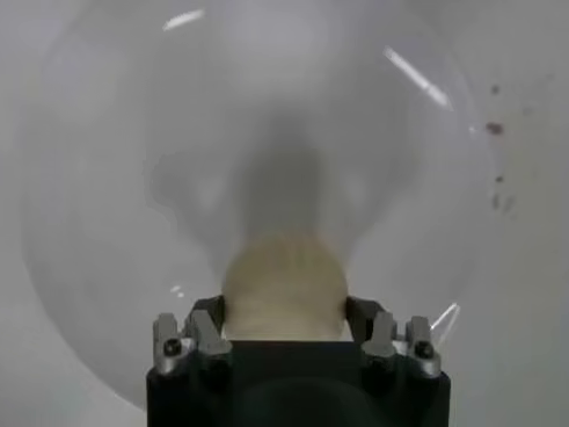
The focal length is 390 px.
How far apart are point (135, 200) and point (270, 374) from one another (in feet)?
0.533

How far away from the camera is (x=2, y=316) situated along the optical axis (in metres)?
0.246

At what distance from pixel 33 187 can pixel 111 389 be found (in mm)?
145

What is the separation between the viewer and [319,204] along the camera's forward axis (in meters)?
0.277

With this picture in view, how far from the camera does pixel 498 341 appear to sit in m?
0.311

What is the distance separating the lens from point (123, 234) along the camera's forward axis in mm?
254

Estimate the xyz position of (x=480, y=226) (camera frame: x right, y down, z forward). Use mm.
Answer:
(143, 10, 288)

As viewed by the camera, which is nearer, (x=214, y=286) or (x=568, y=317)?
(x=214, y=286)

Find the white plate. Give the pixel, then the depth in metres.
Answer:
(112, 232), 0.252 metres

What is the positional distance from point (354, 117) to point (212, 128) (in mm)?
100

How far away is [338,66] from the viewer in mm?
270

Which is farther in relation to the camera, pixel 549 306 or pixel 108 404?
pixel 549 306

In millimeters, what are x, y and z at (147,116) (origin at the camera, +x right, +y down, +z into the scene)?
(-91, -64, 250)

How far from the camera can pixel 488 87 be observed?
29.7 cm

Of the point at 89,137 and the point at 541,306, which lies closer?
the point at 89,137

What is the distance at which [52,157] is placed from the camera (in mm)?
234

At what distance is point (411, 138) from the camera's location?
0.919 ft

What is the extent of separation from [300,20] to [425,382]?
22.9cm
